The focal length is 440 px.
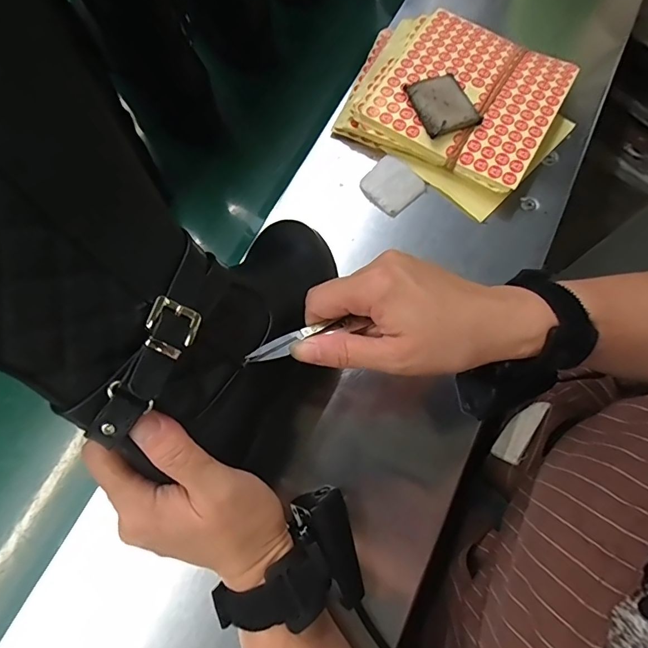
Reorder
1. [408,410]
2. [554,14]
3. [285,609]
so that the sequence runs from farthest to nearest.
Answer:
[554,14] → [408,410] → [285,609]

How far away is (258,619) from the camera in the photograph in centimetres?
23.2

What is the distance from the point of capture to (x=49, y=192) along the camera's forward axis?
6.91 inches

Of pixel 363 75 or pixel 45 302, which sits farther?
pixel 363 75

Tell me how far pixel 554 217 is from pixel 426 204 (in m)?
0.12

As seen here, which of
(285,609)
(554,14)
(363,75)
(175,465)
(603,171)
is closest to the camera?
(175,465)

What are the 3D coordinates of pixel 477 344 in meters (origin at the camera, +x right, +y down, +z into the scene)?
(0.085, 0.011, 0.242)

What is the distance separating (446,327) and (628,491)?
0.364ft

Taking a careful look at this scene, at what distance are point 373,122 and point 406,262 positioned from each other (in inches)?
8.60

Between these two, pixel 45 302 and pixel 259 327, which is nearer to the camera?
pixel 45 302

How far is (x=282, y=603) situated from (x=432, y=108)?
0.40 meters

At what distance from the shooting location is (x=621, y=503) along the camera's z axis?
0.20 meters

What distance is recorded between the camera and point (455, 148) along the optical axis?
1.323 feet

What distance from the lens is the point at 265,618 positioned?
9.04 inches

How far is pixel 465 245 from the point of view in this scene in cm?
41.2

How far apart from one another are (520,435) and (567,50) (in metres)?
0.71

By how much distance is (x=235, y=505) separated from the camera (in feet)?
0.71

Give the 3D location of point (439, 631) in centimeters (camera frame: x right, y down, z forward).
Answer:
(9.6, 25.6, 36.1)

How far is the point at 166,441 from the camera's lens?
20.7 centimetres

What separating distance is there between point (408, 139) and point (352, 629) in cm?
41.0

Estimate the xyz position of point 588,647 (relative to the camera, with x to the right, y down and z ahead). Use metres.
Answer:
(0.104, 0.127, 0.171)

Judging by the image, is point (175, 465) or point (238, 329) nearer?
point (175, 465)

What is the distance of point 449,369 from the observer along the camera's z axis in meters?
0.24
